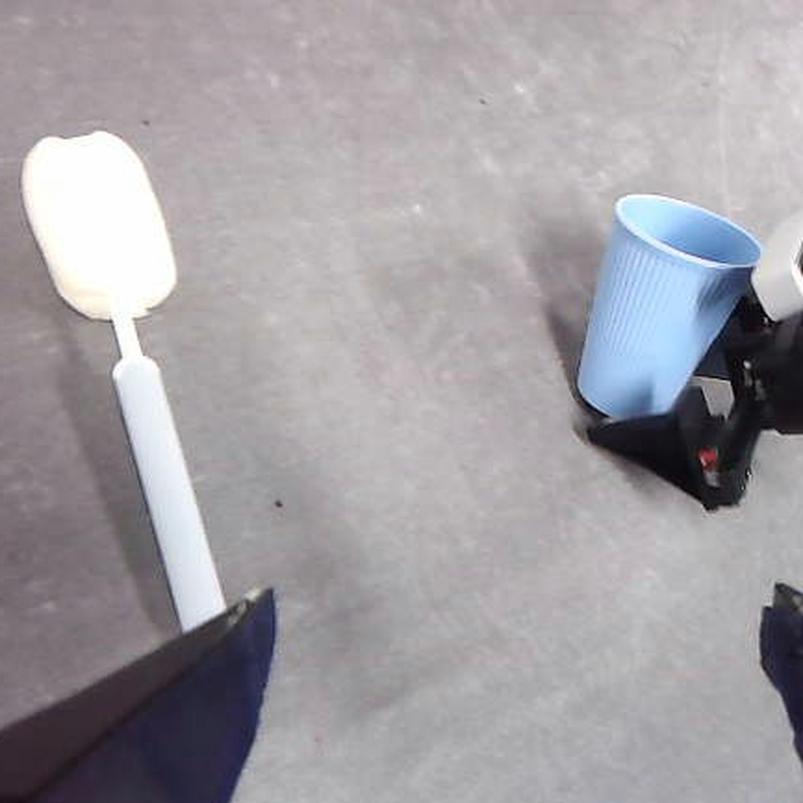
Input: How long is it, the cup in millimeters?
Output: about 122 mm
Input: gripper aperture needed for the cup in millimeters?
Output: about 70 mm
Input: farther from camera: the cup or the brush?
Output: the cup
